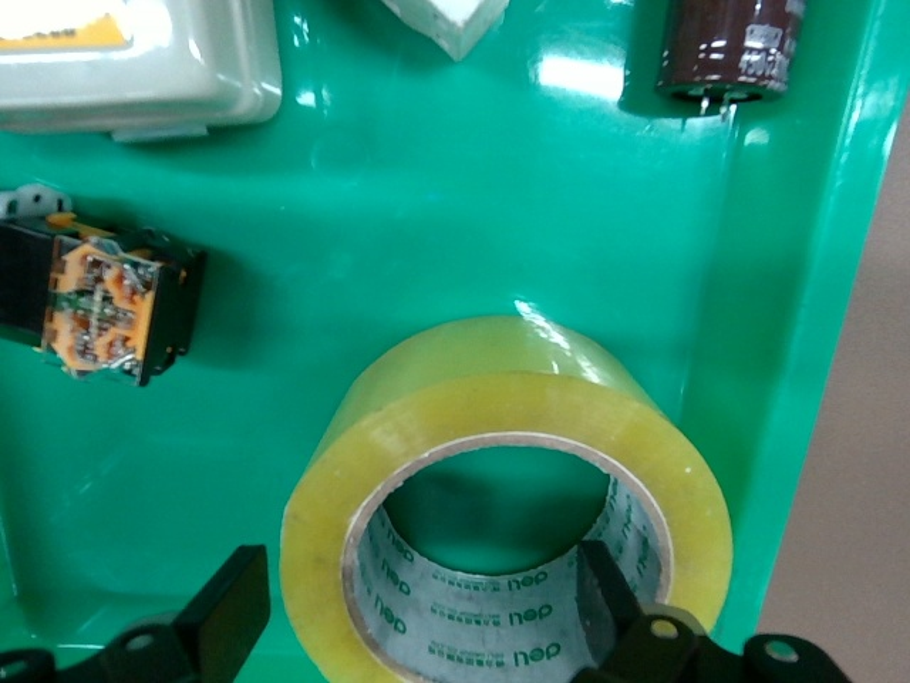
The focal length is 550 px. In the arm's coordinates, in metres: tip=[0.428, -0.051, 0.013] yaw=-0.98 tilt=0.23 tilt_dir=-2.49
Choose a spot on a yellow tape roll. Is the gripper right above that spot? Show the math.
Yellow tape roll: pixel (377, 612)
Where the gripper would land: (426, 525)
Gap right in the picture ~ -0.010 m
Gap up in the picture ~ 0.001 m
Picture right, in the arm's axes = (cos(yaw), sin(yaw)) = (cos(-0.98), sin(-0.98)) = (0.557, -0.830)
Picture up, in the arm's axes = (-sin(yaw), cos(yaw)) = (0.830, 0.557)
Move = gap right * picture right + gap up * picture up = -0.010 * (0.557, -0.830) + 0.001 * (0.830, 0.557) = (-0.005, 0.009) m
Target = tip + move = (0.428, -0.051) + (-0.005, 0.009) = (0.423, -0.042) m
Length of the move = sqrt((-0.005)**2 + 0.009**2) = 0.010 m
Lined up (within 0.02 m)? 0.010 < 0.02, so yes
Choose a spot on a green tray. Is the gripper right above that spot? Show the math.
Green tray: pixel (418, 191)
Where the gripper would land: (426, 525)
Gap right in the picture ~ 0.003 m
Gap up in the picture ~ 0.104 m
Picture right, in the arm's axes = (cos(yaw), sin(yaw)) = (cos(-0.98), sin(-0.98)) = (0.557, -0.830)
Picture up, in the arm's axes = (-sin(yaw), cos(yaw)) = (0.830, 0.557)
Move = gap right * picture right + gap up * picture up = 0.003 * (0.557, -0.830) + 0.104 * (0.830, 0.557) = (0.088, 0.055) m
Target = tip + move = (0.428, -0.051) + (0.088, 0.055) = (0.516, 0.004) m
Length of the move = sqrt(0.088**2 + 0.055**2) = 0.104 m
Lined up (within 0.02 m)? 0.104 >= 0.02, so no
